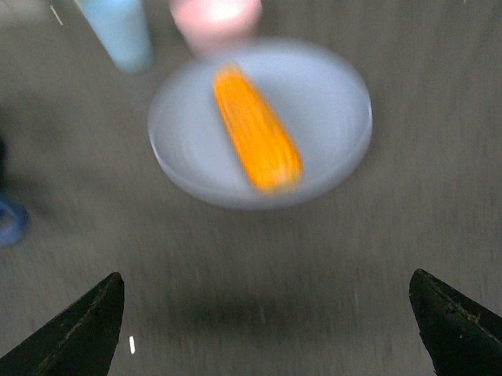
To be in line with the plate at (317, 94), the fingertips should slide 8.2 centimetres to the right.
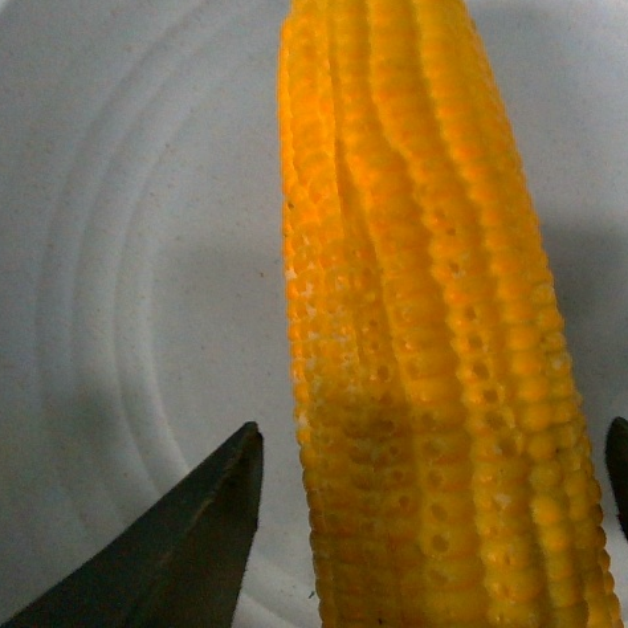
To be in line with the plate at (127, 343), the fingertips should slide 7.0 centimetres to the left.
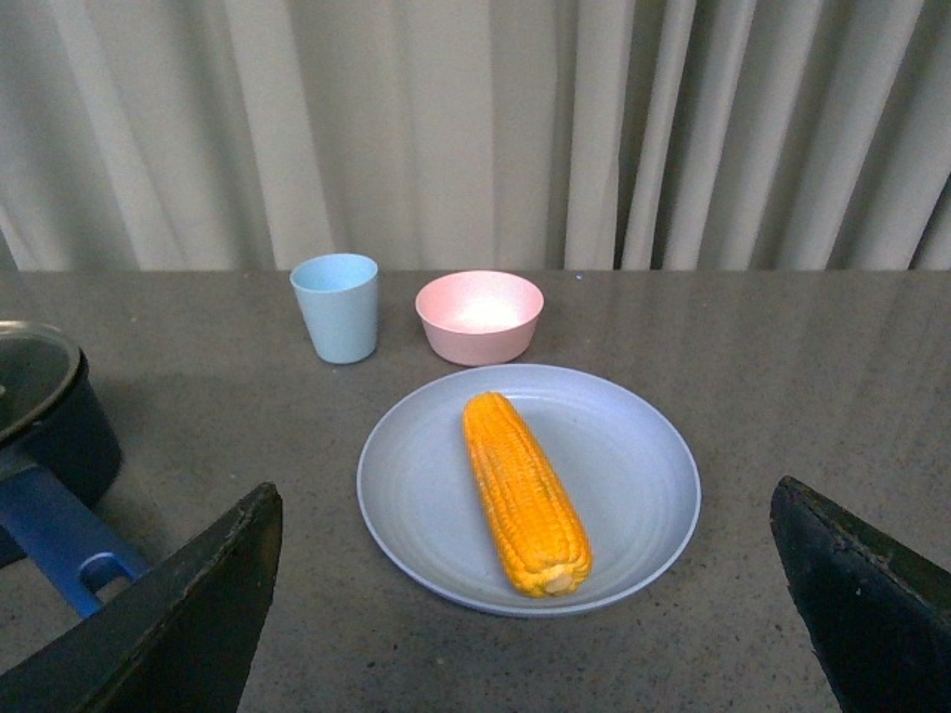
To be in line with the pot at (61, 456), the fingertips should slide 27.3 centimetres to the left.
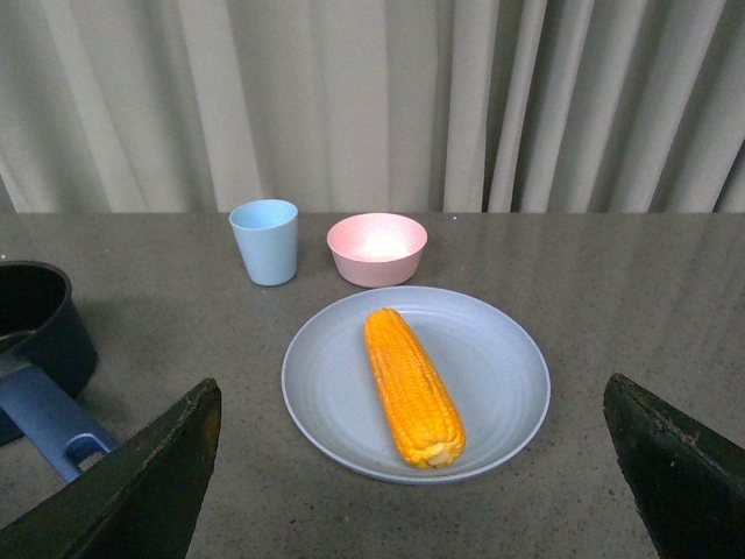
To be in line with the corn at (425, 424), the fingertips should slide 2.9 centimetres to the right.
